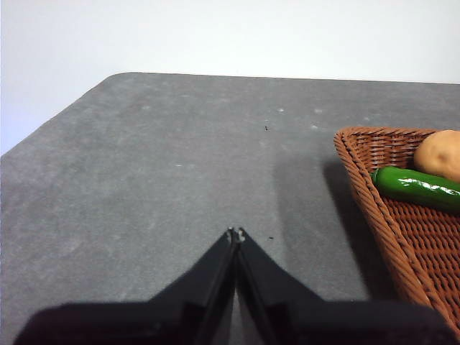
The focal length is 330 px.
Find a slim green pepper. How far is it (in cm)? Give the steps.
Location: (405, 185)
Endpoints: (413, 202), (420, 172)
Size in the image = sqrt((420 - 413)^2 + (202 - 172)^2) = 31 px
Actual size: about 3.1 cm
Depth = focal length * actual size / size in the image = 330 * 3.1 / 31 = 33.0 cm
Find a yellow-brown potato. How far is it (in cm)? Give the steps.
Location: (436, 157)
Endpoints: (437, 132), (437, 175)
Size in the image = 175 - 132 = 43 px
Actual size: about 4.6 cm
Depth = focal length * actual size / size in the image = 330 * 4.6 / 43 = 35.3 cm
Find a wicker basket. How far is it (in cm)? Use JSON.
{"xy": [417, 237], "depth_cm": 30.1}
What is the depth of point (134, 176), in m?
0.39
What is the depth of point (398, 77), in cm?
74.9
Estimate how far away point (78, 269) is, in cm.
27.4
